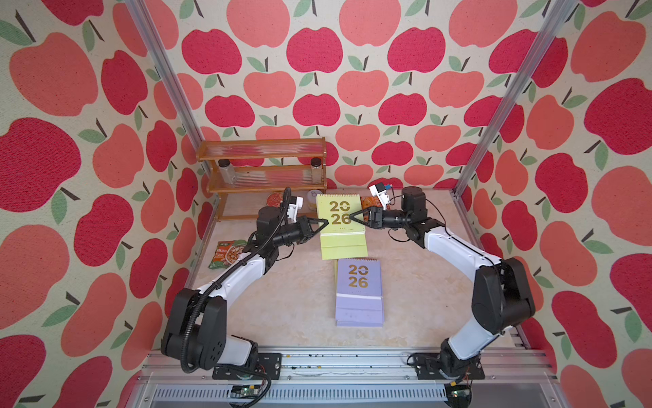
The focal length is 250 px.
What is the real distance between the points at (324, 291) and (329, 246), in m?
0.22
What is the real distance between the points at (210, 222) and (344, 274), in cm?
70.0
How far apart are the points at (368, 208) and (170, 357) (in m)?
0.57
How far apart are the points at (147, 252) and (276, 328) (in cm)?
47.1
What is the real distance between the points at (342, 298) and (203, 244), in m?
0.67
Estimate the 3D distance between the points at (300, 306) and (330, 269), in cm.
17.6
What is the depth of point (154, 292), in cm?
79.8
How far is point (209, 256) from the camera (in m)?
1.00
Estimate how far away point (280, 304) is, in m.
0.88
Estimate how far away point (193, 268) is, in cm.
101.9
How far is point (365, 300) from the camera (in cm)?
82.4
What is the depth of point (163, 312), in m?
0.85
